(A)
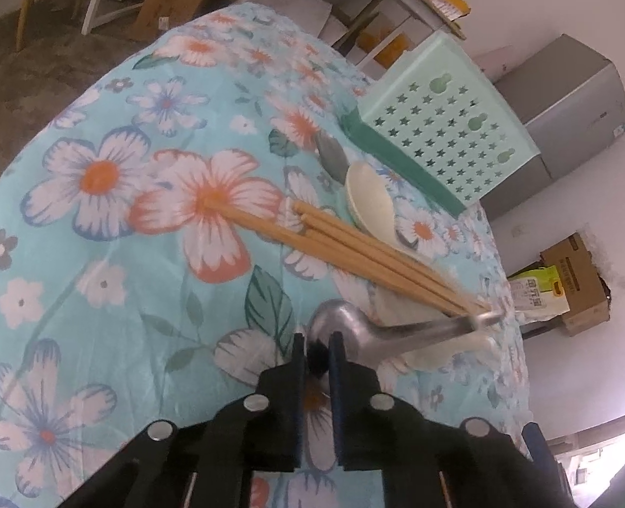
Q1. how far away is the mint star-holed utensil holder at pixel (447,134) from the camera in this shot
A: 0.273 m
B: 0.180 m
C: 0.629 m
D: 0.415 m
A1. A

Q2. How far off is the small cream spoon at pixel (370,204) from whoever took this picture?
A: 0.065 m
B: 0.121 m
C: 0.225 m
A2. C

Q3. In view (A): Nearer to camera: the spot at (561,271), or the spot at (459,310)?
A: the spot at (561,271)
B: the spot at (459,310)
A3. B

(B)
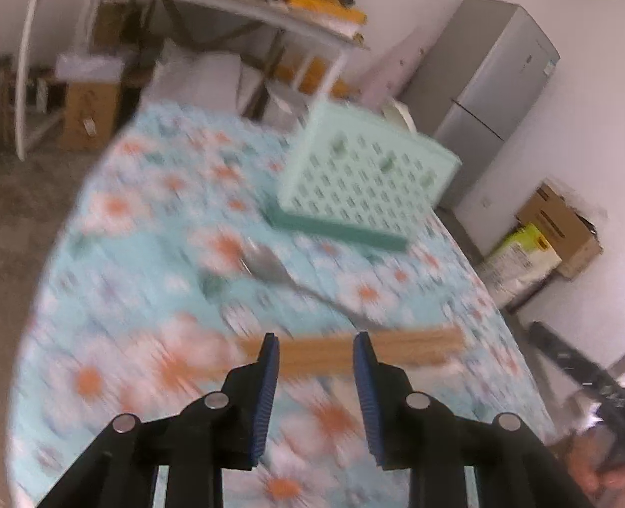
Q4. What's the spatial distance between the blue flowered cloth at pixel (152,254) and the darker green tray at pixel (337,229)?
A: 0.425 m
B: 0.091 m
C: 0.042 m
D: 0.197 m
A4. D

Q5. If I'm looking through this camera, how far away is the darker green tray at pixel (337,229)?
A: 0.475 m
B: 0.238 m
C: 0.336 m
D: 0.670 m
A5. C

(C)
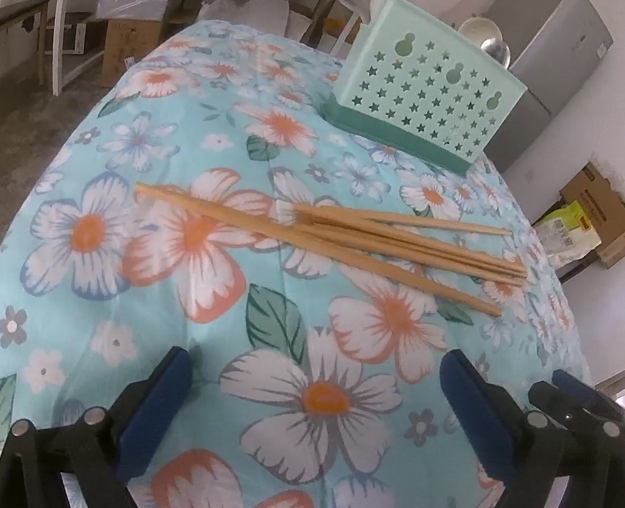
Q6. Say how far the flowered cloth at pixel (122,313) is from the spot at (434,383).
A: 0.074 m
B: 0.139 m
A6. B

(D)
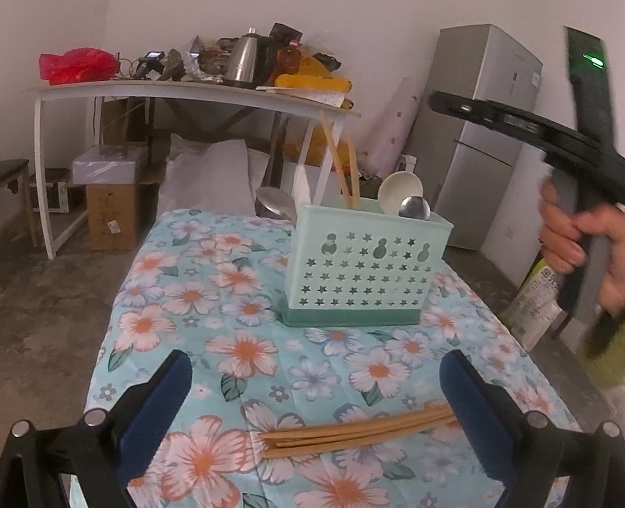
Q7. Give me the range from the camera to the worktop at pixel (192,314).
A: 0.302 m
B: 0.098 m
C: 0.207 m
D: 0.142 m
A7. A

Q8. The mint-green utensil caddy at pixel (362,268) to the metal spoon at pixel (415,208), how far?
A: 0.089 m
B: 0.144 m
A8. A

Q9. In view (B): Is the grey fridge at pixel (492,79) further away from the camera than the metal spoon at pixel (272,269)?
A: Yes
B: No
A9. A

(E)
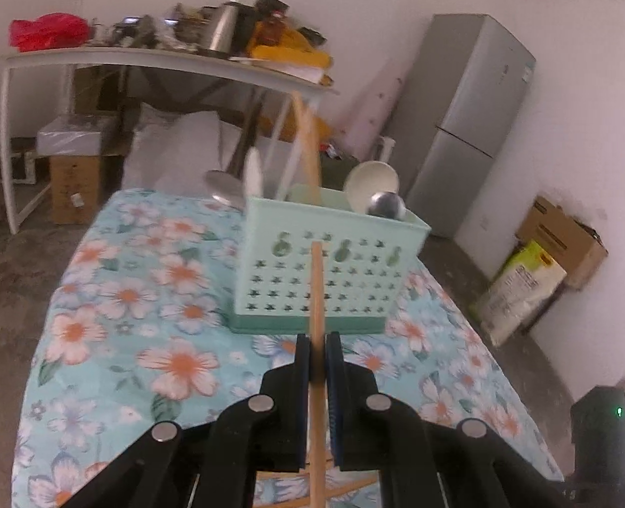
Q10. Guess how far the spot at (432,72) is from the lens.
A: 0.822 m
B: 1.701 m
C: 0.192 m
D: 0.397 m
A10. B

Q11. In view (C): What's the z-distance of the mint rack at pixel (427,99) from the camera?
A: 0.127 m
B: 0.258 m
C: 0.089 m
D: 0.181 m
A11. B

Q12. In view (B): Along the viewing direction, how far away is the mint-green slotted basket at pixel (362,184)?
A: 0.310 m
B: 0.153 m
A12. A

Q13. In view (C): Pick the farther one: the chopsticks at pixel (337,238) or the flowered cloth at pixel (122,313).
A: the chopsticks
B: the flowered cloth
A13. A

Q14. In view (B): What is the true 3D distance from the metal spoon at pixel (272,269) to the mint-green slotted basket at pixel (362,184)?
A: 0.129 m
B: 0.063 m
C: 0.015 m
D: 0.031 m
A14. A

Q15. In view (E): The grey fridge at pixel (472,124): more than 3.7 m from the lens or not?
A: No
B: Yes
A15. A

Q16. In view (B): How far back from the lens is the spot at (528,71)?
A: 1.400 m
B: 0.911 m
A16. A

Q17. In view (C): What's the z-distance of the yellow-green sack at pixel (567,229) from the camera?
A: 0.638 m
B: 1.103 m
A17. B

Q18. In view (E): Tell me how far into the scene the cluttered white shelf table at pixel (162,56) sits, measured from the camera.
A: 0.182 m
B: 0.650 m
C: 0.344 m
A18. B

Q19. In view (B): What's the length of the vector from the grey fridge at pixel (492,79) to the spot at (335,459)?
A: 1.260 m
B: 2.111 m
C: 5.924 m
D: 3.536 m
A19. B

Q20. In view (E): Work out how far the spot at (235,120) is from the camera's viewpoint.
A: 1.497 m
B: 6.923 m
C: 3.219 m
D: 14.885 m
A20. A

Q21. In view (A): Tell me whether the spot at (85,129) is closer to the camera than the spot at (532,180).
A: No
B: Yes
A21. B

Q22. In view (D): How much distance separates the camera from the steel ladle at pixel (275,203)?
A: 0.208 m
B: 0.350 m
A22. B

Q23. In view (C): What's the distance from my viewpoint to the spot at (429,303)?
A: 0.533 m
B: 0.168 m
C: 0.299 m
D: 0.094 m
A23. B

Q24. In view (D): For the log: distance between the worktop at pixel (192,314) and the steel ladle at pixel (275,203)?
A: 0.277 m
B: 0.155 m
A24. B

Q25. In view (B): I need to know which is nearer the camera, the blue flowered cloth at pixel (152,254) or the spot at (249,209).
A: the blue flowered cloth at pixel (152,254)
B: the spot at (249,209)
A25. A

